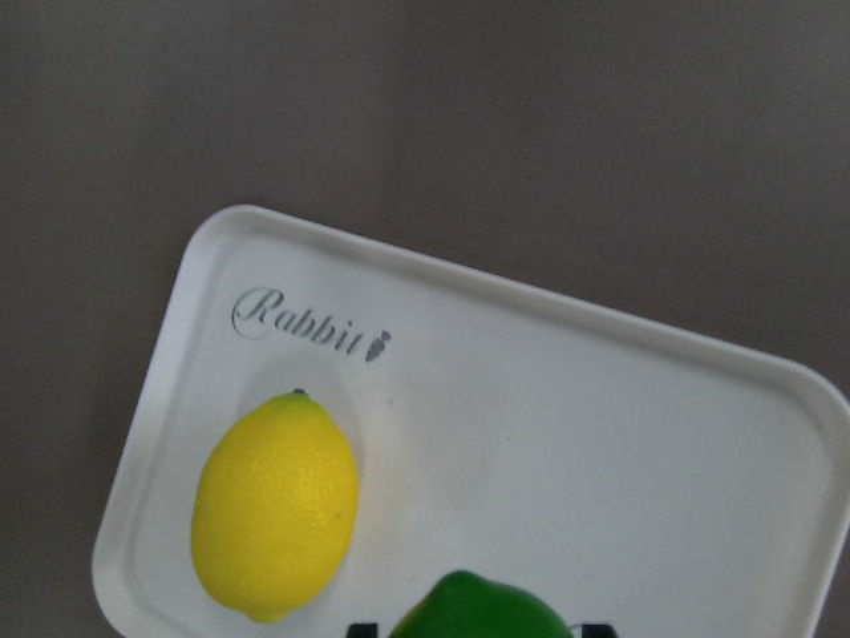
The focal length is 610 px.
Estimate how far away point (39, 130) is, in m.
0.37
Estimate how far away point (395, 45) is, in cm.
29.9
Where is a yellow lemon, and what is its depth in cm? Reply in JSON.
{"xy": [275, 499], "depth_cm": 23.9}
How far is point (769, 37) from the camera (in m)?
0.25
